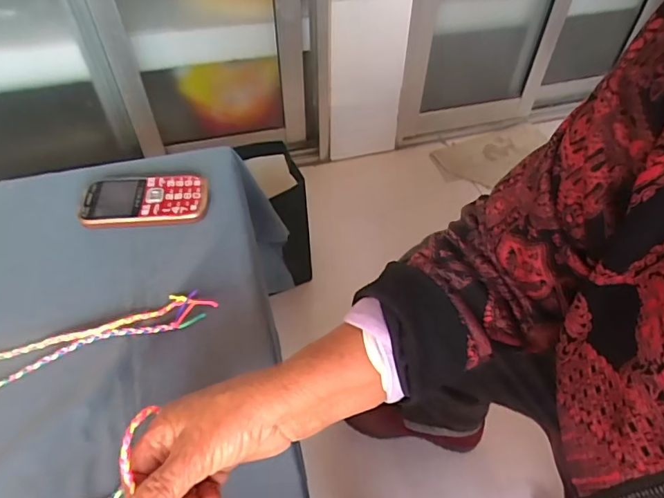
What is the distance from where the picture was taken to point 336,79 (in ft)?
4.042

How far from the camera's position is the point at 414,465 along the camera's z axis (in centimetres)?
80.0

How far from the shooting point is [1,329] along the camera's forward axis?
0.449 meters

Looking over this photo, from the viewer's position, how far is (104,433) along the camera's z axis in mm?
384

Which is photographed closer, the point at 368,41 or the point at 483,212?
the point at 483,212

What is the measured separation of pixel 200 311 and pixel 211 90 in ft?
2.802

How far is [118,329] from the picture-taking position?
1.442 feet

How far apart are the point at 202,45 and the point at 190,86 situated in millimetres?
99

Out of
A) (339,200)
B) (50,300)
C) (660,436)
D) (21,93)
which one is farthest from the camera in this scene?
(339,200)

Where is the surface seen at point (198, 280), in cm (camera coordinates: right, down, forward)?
(-13.0, 3.1, 47.7)

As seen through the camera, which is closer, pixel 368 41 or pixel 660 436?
pixel 660 436

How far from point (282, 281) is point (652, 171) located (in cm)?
69.4

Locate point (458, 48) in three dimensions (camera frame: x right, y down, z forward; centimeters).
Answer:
(31.6, -49.8, 119.5)

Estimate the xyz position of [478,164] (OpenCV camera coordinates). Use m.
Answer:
(0.375, -0.214, 1.221)

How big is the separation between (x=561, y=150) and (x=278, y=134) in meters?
1.019

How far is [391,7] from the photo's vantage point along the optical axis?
3.747 feet

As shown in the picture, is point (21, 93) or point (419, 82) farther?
point (419, 82)

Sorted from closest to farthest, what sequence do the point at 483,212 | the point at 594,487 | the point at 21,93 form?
the point at 594,487
the point at 483,212
the point at 21,93

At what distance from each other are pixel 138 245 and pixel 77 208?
0.083 meters

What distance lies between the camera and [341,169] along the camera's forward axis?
131.8cm

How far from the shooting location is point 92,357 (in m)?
0.426

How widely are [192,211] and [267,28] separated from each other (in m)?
0.671

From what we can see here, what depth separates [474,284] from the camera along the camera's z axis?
1.140 ft
